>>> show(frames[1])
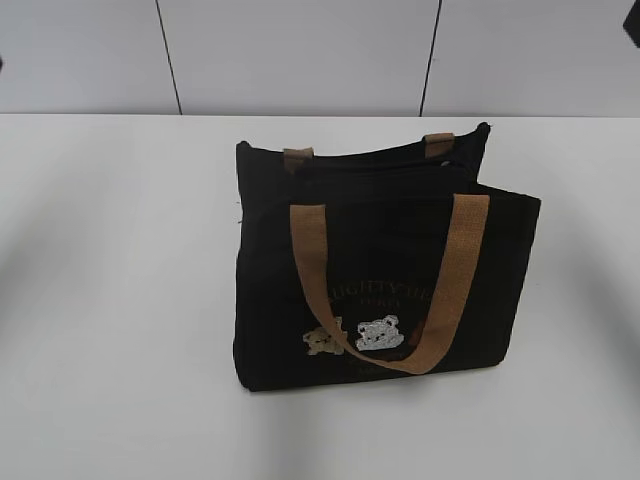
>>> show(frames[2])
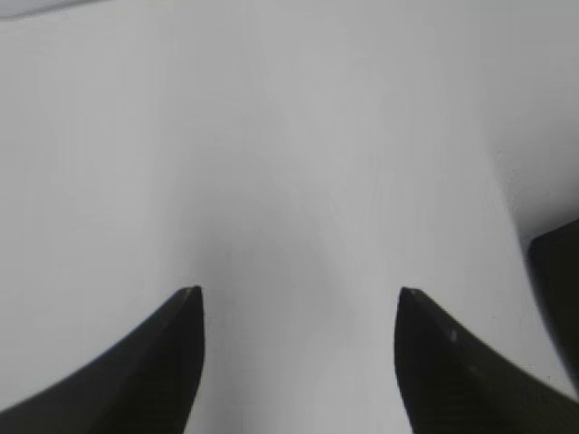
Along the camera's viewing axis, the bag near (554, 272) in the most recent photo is twenty-nine centimetres out.
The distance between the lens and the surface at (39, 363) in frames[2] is thirty-one centimetres.
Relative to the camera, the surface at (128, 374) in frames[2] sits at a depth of eight centimetres.
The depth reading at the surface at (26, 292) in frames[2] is thirty-two centimetres.
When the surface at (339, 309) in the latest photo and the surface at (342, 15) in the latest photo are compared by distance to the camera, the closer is the surface at (339, 309) in the latest photo.
